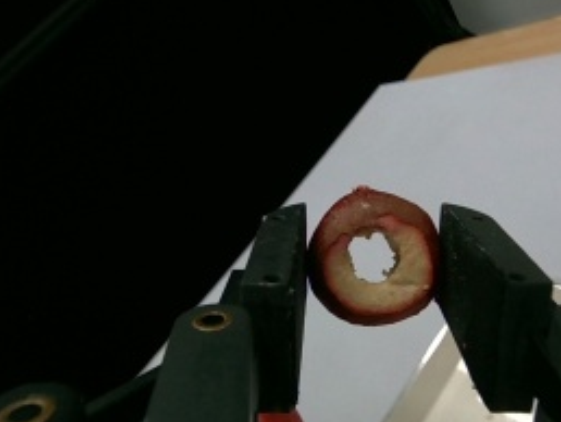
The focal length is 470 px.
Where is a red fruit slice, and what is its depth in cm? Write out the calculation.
Pixel: (368, 212)
Edge pixels: (355, 323), (393, 196)
Apparent span = √((393 − 355)² + (323 − 196)²) = 133 px
True span ≈ 2.3 cm
Depth = focal length × true span / apparent span = 470 × 2.3 / 133 = 8.1 cm
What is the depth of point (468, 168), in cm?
37.9
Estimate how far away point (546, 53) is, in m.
0.43
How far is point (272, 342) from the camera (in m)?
0.07
